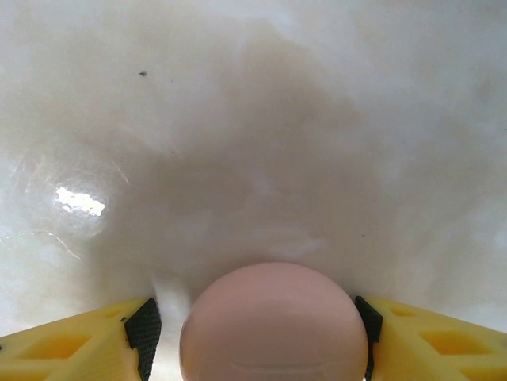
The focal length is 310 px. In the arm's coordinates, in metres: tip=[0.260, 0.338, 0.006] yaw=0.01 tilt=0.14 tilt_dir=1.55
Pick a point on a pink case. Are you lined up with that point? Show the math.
Pink case: pixel (273, 325)
Where the gripper would land: (255, 311)
Gap right in the picture ≈ 0.003 m
Gap up in the picture ≈ 0.011 m (measured parallel to the ground, though from here the point appears below the landing spot)
Picture right, in the arm's axes = (cos(yaw), sin(yaw)) = (cos(0.01), sin(0.01)) = (1.000, 0.010)
Picture up, in the arm's axes = (-sin(yaw), cos(yaw)) = (-0.010, 1.000)
Move = gap right · picture right + gap up · picture up = 0.003 · (1.000, 0.010) + 0.011 · (-0.010, 1.000) = (0.003, 0.011) m
Target = tip + move = (0.260, 0.338) + (0.003, 0.011) = (0.263, 0.349) m
Length of the move = √(0.003² + 0.011²) = 0.011 m
Lined up (within 0.02 m)? 0.011 < 0.02, so yes
